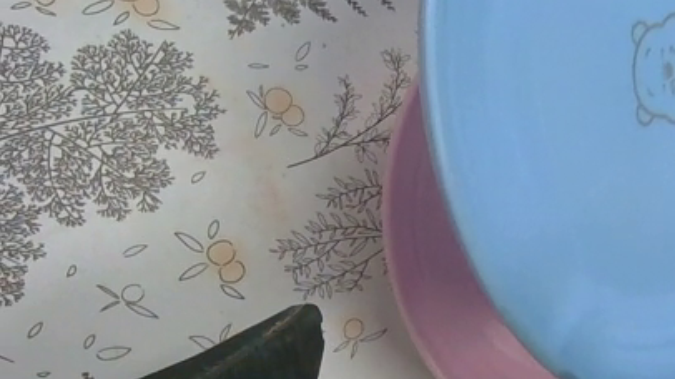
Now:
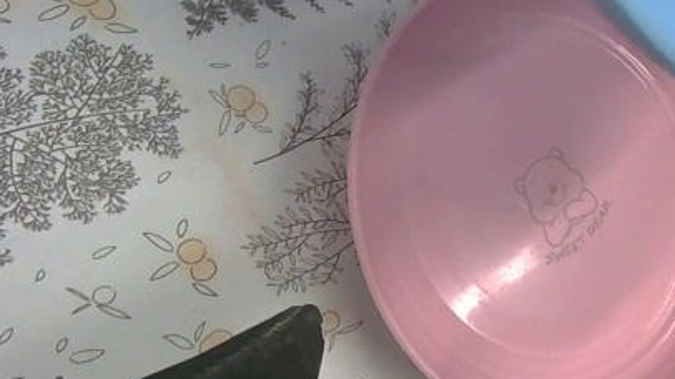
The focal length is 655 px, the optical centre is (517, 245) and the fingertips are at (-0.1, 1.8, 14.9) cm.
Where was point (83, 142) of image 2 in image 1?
[120, 138]
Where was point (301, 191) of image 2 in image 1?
[333, 197]
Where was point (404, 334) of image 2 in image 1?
[425, 344]
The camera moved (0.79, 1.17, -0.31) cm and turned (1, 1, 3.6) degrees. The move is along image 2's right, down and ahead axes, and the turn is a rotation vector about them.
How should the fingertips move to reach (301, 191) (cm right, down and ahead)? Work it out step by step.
Match in image 1: (333, 197)
Lens distortion: small
Corrected for the turn = (333, 197) rotated by (-1, -1, -3.6) degrees = (318, 220)
Parallax in y = 220 - 191 = 29 px
Pixels from centre = 220 - 245 = -25 px
Depth = (focal length * move down - pixels from centre * move ahead) / parallax = (655 * 1.17 - (-25) * (-0.31)) / 29 = (766.35 - 7.75) / 29 = 758.6 / 29 = 26.2 cm
Right of the camera = (x - centre x) * depth / focal length = (301 - 517) * 26.2 / 655 = -8.6 cm
Down from the camera = (y - centre y) * depth / focal length = (191 - 245) * 26.2 / 655 = -2.2 cm
Offset = (right, down, depth) - fingertips = (-8.6, -2.2, 26.2) - (-0.1, 1.8, 14.9) = (-8.5, -4.0, 11.3) cm
Is that point where the fingertips would close? no
